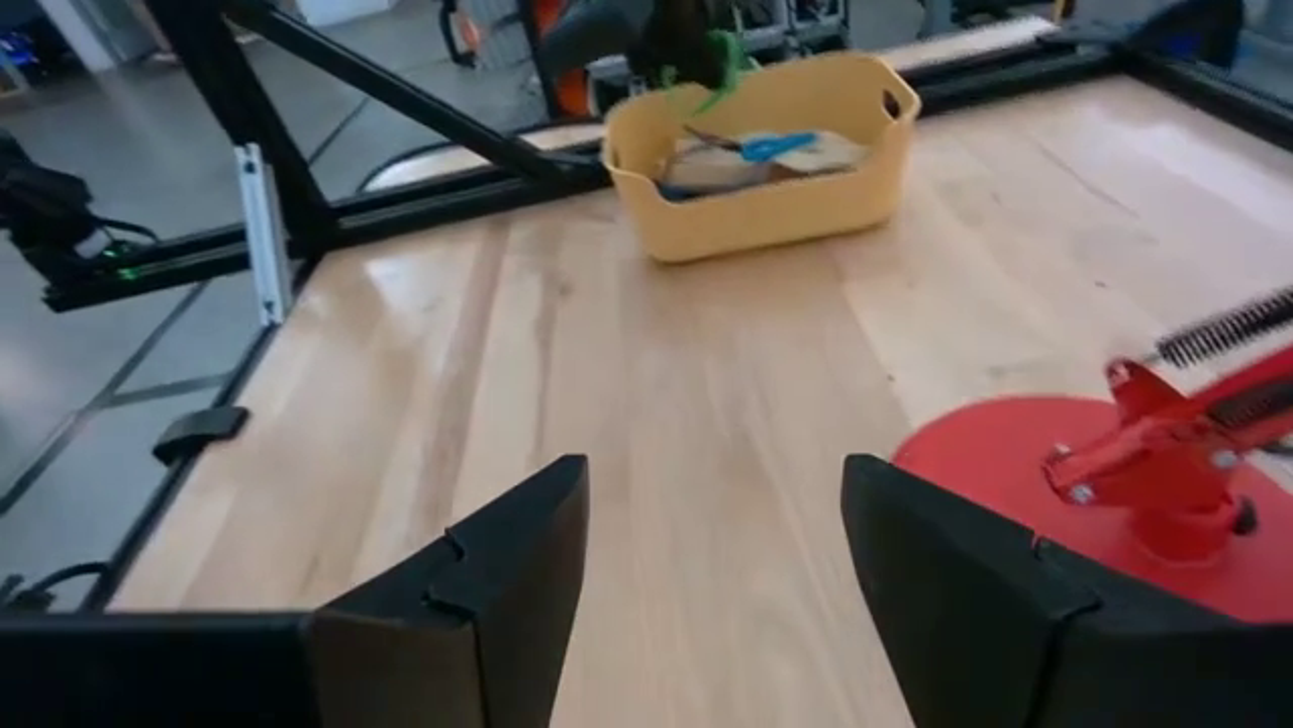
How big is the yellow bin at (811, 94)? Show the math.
Physical span ≈ 18.6 cm
Edges: (615, 182), (911, 129)
Apparent span = √((911 - 615)² + (182 - 129)²) = 301 px
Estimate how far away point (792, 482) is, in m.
0.305
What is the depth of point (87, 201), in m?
0.608
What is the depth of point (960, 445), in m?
0.268
